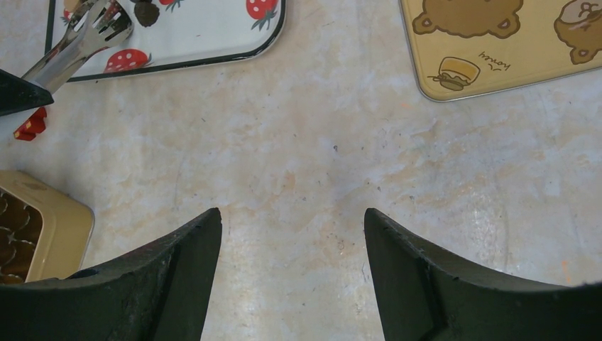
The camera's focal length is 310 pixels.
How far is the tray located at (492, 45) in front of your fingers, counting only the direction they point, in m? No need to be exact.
0.16 metres more.
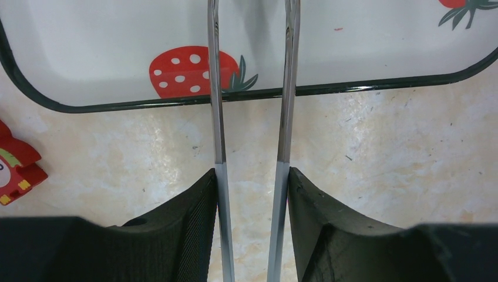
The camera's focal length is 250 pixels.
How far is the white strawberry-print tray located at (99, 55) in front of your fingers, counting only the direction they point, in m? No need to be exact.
0.09 metres more.
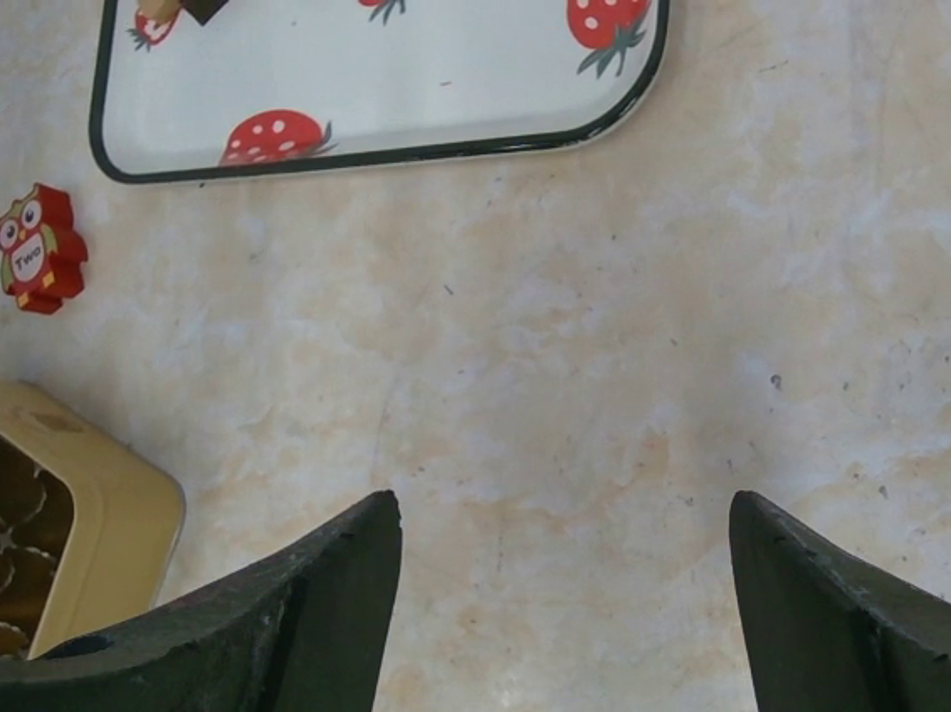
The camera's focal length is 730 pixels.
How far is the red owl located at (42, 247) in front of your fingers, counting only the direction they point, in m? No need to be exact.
0.27 metres more.
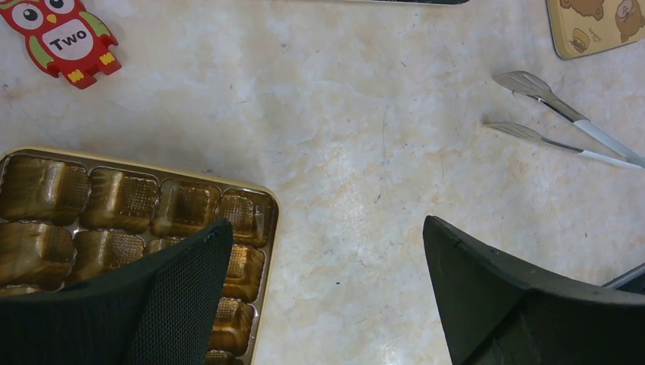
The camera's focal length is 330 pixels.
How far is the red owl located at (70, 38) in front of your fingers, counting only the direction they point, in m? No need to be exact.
0.15 metres more.
